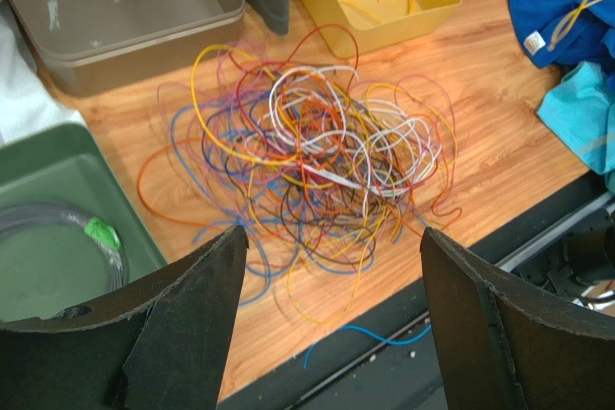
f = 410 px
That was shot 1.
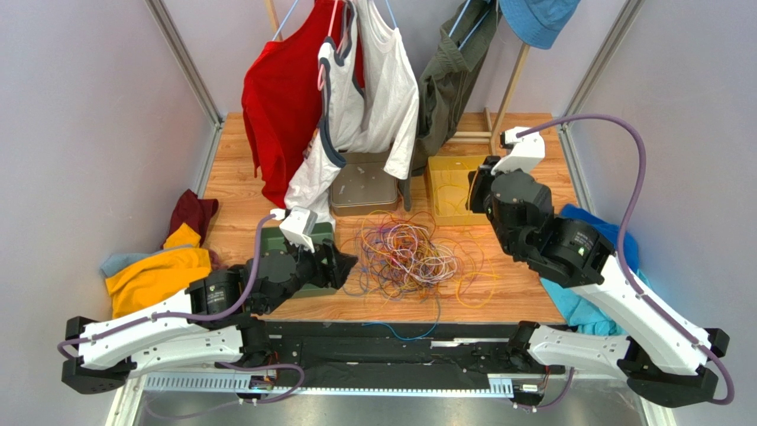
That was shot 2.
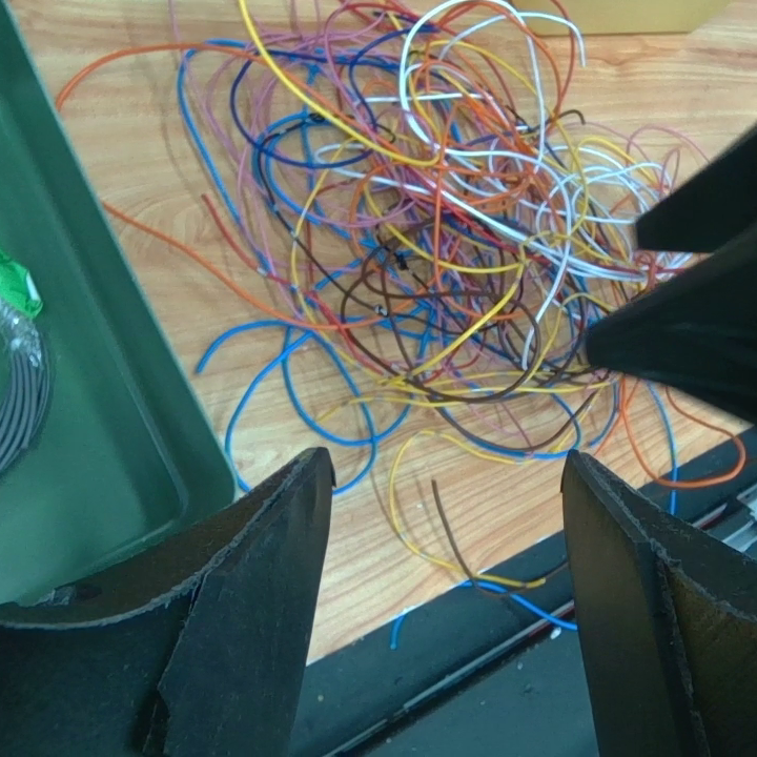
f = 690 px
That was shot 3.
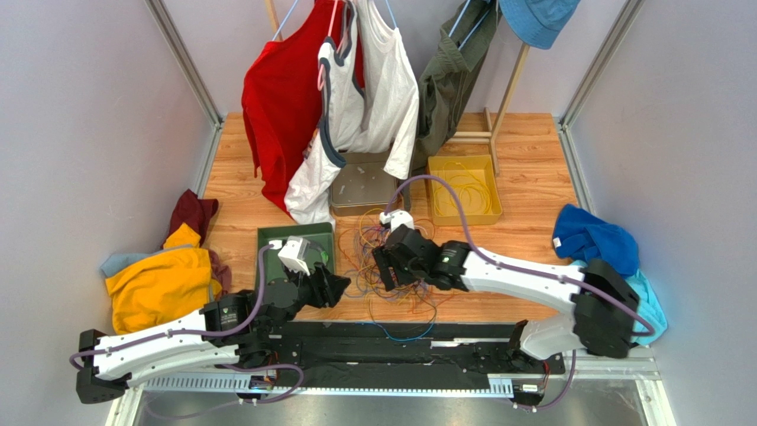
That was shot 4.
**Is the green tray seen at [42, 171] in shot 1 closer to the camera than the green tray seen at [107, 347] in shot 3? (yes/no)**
no

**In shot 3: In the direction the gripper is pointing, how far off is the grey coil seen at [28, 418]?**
5.1 cm

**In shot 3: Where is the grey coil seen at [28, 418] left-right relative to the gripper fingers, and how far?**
13.8 cm left

